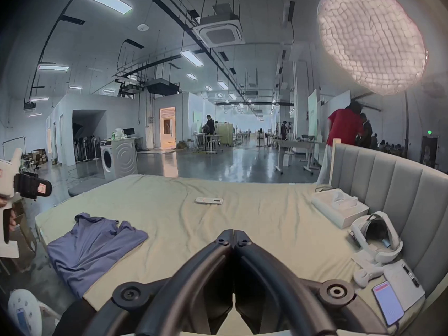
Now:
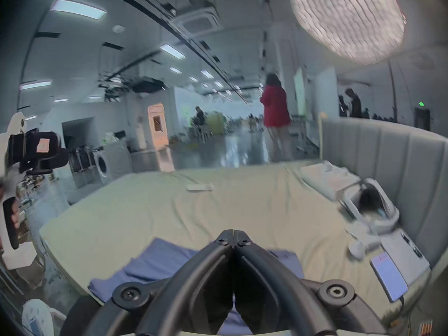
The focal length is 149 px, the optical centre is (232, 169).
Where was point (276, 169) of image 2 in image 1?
[286, 191]
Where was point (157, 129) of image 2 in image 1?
[166, 131]
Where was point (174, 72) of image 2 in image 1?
[190, 78]
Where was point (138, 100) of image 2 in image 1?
[151, 100]
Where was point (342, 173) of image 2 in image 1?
[352, 202]
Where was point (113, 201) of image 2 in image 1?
[117, 200]
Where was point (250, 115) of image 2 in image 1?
[260, 129]
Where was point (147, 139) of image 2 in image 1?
[155, 140]
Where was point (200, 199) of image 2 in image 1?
[209, 213]
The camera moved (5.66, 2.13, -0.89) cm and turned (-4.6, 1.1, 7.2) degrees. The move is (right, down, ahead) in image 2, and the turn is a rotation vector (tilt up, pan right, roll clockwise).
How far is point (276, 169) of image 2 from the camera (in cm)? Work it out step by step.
In image 1: (286, 191)
Lens distortion: small
Corrected for the turn = (286, 191) rotated by (4.6, -1.1, -7.2) degrees = (284, 172)
Shift in x = 284 - 276 = 8 px, too small to triangulate
Estimated depth: about 104.1 cm
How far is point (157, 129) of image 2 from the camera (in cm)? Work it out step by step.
In image 1: (166, 131)
Lens distortion: too large to triangulate
Estimated depth: about 710.4 cm
